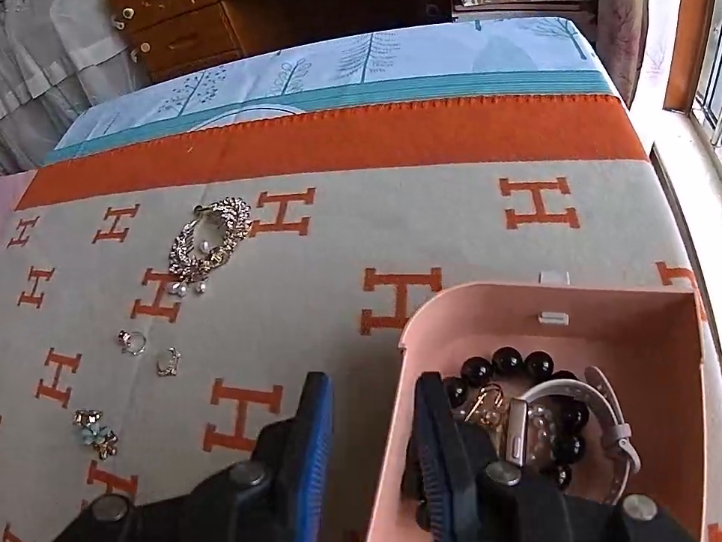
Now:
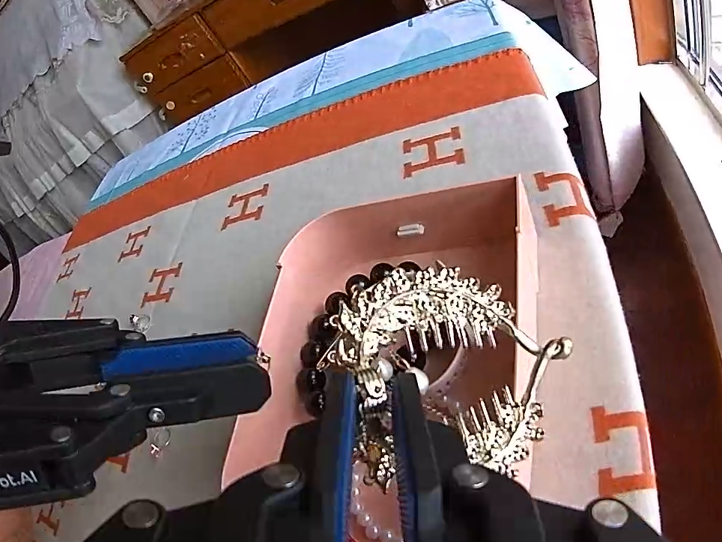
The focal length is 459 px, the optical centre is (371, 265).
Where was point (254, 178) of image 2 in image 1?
[290, 176]
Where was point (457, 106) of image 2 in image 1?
[558, 150]
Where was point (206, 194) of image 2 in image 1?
[219, 180]
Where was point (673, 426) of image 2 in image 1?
hidden
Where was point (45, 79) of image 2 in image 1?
out of view
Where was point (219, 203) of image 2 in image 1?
[242, 198]
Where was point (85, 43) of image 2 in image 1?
out of view
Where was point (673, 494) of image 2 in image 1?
hidden
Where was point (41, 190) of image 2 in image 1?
out of view
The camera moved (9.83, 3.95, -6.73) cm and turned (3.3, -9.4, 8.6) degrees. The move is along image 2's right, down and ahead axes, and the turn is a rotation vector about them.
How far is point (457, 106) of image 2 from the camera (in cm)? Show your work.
Same point in image 1: (558, 150)
Lens distortion: too large to triangulate
Estimated depth ≈ 34.4 cm
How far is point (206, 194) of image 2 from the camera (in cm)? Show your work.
Same point in image 1: (219, 180)
Lens distortion: too large to triangulate
Estimated depth ≈ 44.6 cm
